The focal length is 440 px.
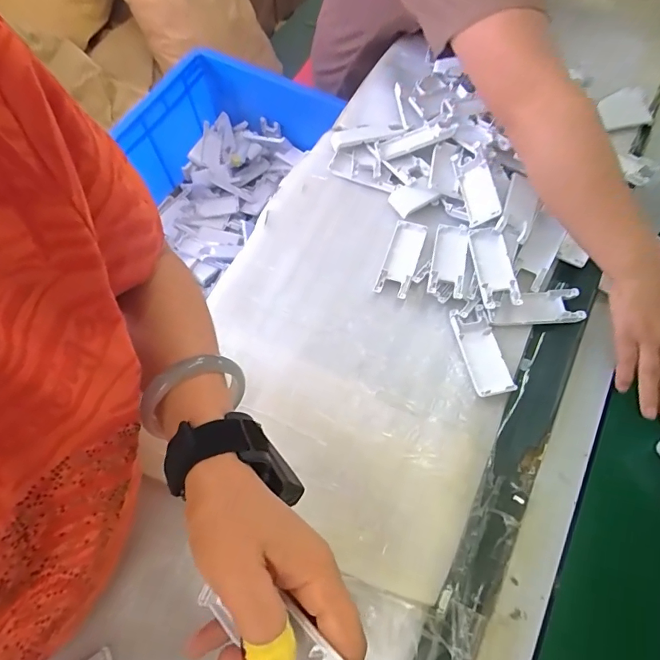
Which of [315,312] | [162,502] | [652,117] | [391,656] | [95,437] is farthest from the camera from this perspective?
[652,117]

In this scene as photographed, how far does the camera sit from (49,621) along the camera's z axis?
242 millimetres

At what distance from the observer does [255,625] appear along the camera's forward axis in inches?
7.83

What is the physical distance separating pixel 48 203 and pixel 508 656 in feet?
1.544

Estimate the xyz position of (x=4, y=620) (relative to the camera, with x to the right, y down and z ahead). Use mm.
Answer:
(-166, 148, 227)

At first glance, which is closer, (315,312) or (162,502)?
(162,502)

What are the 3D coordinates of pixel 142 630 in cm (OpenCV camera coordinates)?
(-16.7, 26.8, 39.6)

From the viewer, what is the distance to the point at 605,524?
44.1 centimetres

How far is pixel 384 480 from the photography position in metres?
0.436

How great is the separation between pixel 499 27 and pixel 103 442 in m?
0.563

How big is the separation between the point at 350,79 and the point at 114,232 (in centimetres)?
78.3

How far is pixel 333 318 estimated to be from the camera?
0.518 m

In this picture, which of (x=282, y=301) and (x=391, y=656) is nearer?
(x=391, y=656)

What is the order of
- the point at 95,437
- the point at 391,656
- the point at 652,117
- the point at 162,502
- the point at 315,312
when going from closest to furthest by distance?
1. the point at 95,437
2. the point at 391,656
3. the point at 162,502
4. the point at 315,312
5. the point at 652,117

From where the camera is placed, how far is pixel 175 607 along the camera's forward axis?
40.9 centimetres

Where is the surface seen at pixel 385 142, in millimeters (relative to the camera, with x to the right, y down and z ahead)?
(75, -254, 603)

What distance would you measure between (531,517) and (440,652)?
148mm

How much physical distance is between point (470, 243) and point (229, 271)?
0.295 m

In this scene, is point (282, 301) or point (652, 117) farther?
point (652, 117)

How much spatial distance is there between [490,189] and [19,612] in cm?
56.4

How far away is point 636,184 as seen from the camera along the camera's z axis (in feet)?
1.950

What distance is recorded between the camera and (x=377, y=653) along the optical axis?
379mm

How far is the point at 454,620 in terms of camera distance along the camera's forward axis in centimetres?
39.4
